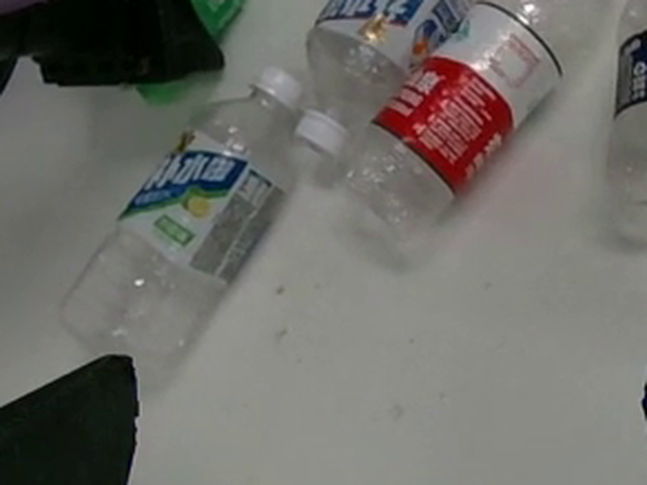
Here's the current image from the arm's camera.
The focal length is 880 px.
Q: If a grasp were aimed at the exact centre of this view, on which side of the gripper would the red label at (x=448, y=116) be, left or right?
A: right
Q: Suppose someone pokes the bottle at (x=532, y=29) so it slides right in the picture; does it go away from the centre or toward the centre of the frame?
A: away from the centre
